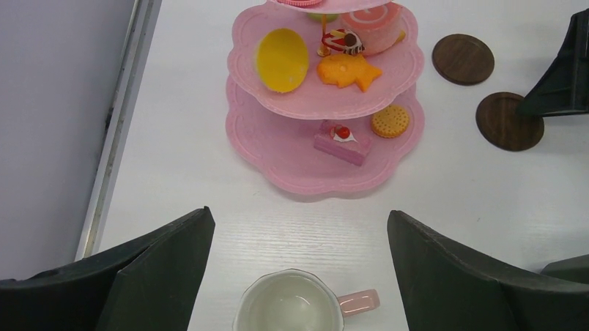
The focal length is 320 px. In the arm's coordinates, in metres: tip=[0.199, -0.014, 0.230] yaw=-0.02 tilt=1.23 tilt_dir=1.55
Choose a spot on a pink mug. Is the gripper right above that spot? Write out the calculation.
Pink mug: at (289, 315)
Spot straight below the gripper: (309, 261)
Error right in the picture ≈ -0.019 m
Error up in the picture ≈ -0.057 m
Picture right, in the arm's axes = (cos(yaw), sin(yaw)) = (cos(-0.02), sin(-0.02)) = (1.000, -0.020)
Picture up, in the arm's axes = (-sin(yaw), cos(yaw)) = (0.020, 1.000)
Move = error right * picture right + error up * picture up = -0.019 * (1.000, -0.020) + (-0.057) * (0.020, 1.000) = (-0.020, -0.057) m
New position = tip + move = (0.199, -0.014) + (-0.020, -0.057) = (0.179, -0.071) m
Length of the move = sqrt((-0.020)^2 + (-0.057)^2) = 0.060 m
Lined up (within 0.02 m)? 0.060 >= 0.02, so no
